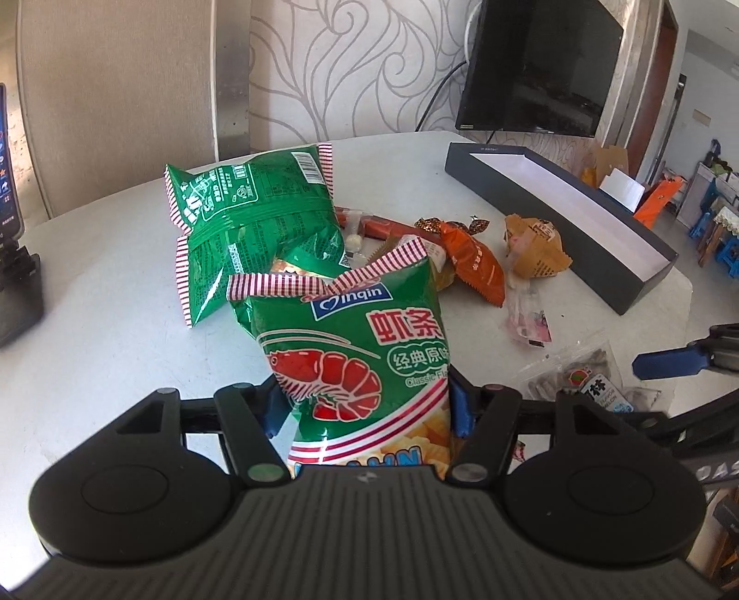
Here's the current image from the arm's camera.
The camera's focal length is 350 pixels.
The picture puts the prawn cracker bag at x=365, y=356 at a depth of 4.7 inches.
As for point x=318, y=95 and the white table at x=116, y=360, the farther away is point x=318, y=95.
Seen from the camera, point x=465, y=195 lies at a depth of 15.6 inches.
